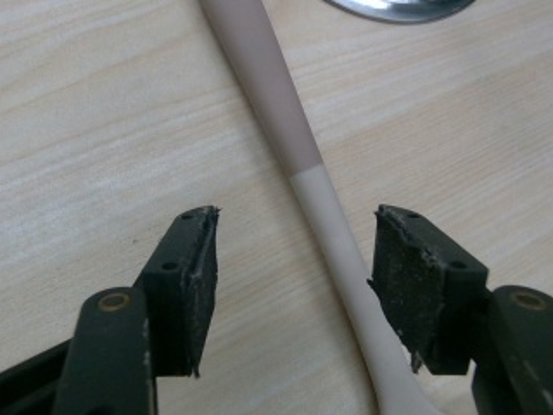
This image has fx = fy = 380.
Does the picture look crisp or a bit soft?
A bit soft and grainy

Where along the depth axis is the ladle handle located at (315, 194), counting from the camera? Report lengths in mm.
150

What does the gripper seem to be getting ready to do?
Pick up the long two-tone utensil

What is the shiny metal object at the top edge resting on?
A light wood-grain surface

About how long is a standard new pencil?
About 19 cm

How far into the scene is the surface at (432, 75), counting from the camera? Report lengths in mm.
185

